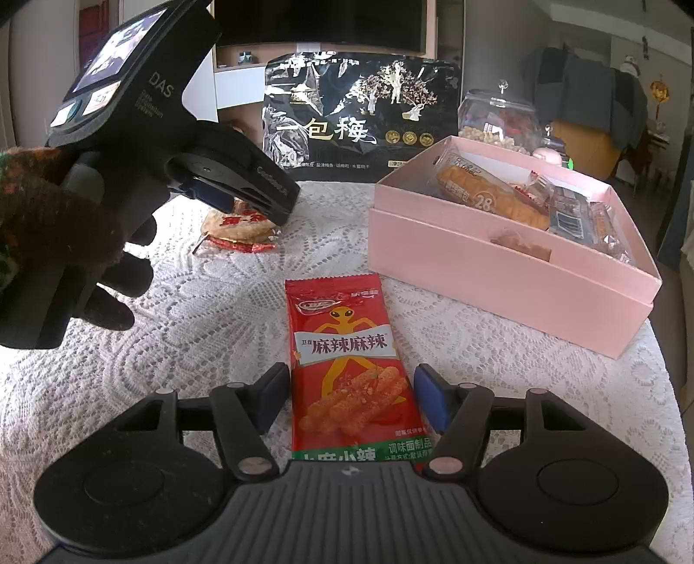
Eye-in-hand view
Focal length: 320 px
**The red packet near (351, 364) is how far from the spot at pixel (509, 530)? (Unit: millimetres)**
approximately 108 mm

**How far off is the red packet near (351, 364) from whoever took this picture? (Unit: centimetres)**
approximately 14.3 cm

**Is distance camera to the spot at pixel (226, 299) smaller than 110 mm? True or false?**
false

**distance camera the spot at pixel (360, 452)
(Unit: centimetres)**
approximately 11.3 cm

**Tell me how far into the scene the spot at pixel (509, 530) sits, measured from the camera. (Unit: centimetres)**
approximately 3.8 cm

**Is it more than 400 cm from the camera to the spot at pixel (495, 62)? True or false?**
false

